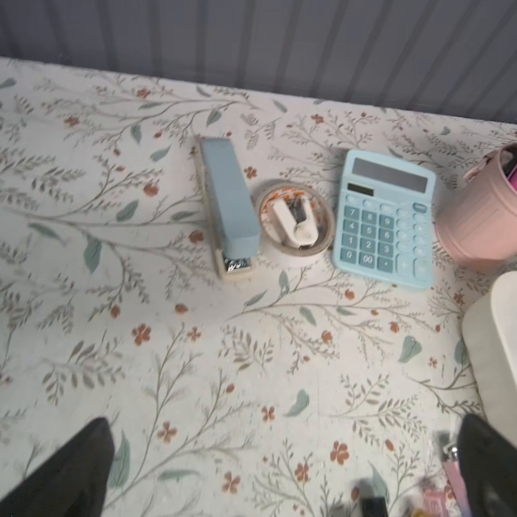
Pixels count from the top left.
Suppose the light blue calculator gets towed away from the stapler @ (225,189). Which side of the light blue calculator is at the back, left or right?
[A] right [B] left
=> [B]
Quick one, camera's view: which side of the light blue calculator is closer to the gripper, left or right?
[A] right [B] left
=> [B]
